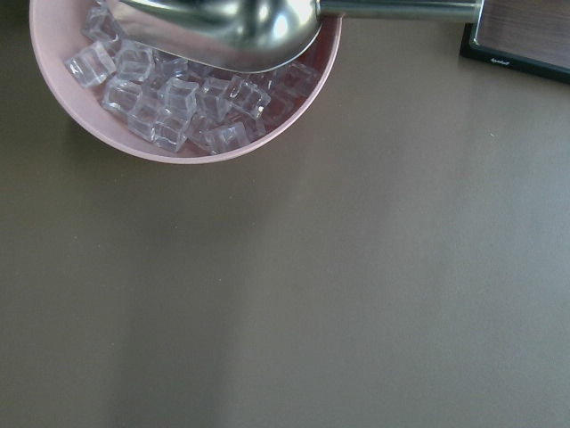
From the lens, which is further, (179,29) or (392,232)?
(392,232)

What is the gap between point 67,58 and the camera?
283 millimetres

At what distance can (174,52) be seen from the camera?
0.279m

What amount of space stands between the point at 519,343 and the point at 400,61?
261 millimetres

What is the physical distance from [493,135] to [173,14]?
0.276m

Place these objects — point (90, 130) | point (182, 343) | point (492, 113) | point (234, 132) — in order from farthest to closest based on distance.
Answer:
point (492, 113), point (182, 343), point (234, 132), point (90, 130)

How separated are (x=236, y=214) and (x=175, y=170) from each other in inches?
2.51

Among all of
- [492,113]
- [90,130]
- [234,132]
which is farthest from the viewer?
[492,113]

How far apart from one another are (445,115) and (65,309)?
35.9cm

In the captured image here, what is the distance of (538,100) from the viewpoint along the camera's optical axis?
361mm

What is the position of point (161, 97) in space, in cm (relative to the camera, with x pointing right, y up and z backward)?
(-9.0, 8.3, -29.9)

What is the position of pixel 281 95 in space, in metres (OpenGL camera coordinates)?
(-0.003, 0.085, -0.299)

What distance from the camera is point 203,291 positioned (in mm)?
340

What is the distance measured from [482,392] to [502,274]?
0.327 ft

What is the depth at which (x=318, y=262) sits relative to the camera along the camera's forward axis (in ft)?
1.131

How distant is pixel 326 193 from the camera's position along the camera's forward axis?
1.146 ft

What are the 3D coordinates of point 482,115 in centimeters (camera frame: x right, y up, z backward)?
(17.1, 8.5, -35.8)

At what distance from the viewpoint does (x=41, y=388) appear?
13.00 inches

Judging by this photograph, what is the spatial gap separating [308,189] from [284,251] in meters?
0.056

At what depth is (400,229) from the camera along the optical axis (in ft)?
1.144

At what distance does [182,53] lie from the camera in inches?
10.91

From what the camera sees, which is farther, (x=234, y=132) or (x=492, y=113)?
(x=492, y=113)
